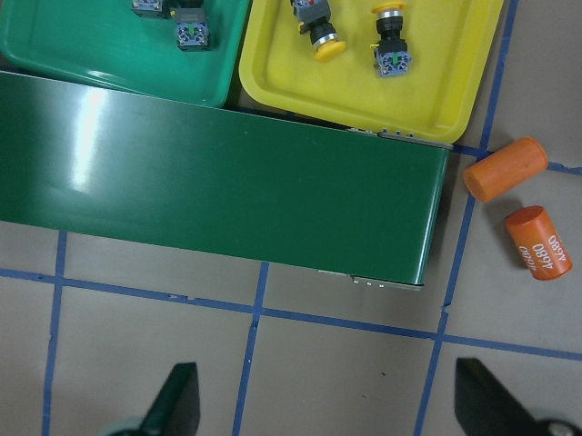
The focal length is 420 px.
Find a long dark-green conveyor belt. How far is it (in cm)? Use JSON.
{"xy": [112, 163], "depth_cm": 43.0}
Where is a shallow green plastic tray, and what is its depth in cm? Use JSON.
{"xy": [92, 43], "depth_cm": 47.6}
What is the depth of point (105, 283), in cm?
51.8
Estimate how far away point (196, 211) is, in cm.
43.9
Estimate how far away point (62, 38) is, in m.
0.473
